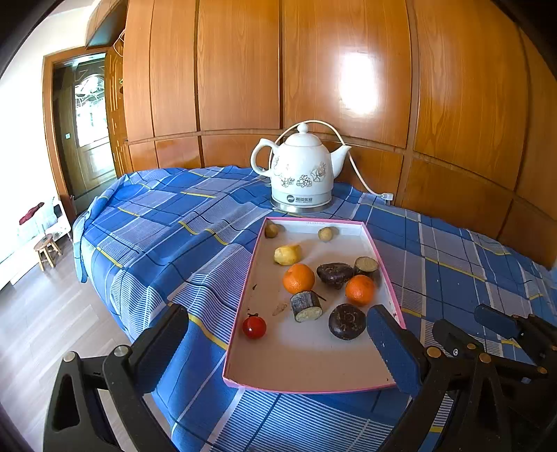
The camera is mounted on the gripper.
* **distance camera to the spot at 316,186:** 45.4cm
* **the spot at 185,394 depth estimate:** 16.9cm
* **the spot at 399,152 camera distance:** 48.4cm
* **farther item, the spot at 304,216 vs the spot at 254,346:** The spot at 304,216
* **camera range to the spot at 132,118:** 92.5cm
